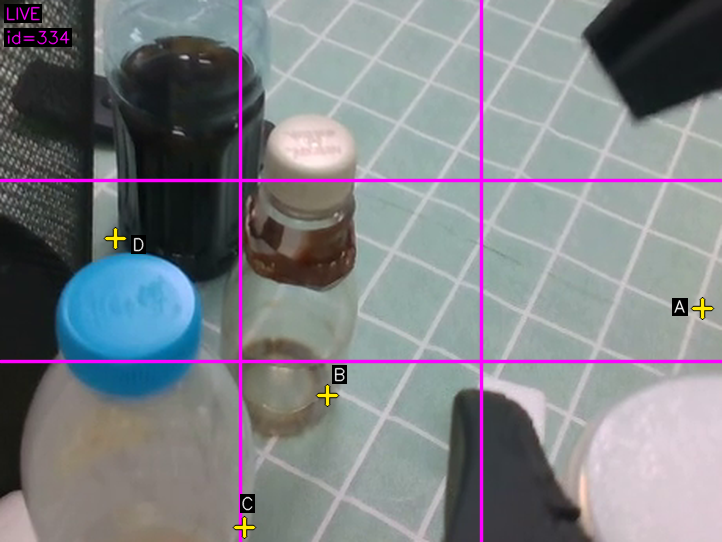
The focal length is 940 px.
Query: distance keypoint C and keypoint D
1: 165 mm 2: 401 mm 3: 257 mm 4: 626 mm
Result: 3
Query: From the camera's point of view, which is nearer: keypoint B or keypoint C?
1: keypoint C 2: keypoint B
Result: 1
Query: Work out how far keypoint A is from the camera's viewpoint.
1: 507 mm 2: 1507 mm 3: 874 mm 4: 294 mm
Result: 1
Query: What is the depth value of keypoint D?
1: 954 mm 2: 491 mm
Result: 2
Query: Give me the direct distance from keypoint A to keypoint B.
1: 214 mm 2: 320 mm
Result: 1
